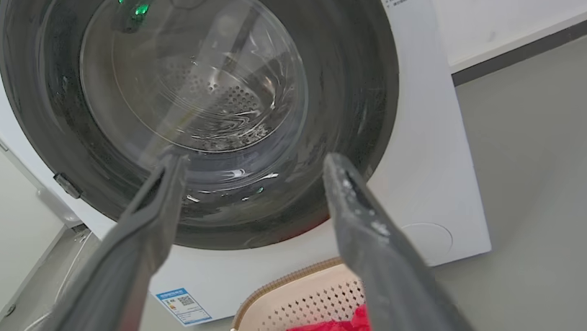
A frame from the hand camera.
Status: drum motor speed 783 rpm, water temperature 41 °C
Give me the direct distance from the basket near (279, 314) to the point at (128, 187). Give it in mm. A rough figure will do. Just the number.
331
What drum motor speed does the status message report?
783 rpm
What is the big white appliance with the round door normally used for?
Washing clothes
Farther one, the point at (551, 34) or the point at (128, 187)?
point at (551, 34)
Quick check: how far is the point at (579, 240) from the point at (572, 104)? Give it in mm. A rough figure will do. Just the number.
388
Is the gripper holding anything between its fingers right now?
No, its fingers are open and empty.
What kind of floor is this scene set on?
It is set on a plain grey floor next to a white wall.
What's the range from the camera to the basket near (279, 314)? Give it in mm. A rough figure will do. Just the number.
622
